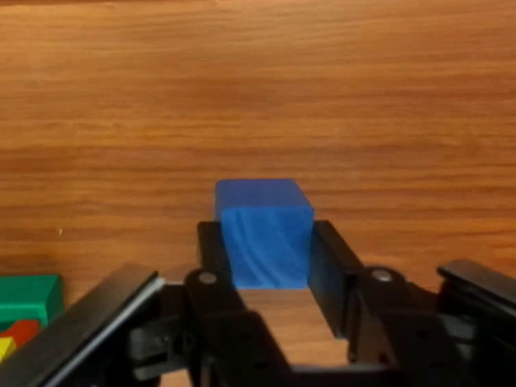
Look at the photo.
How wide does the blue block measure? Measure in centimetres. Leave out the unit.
2.8
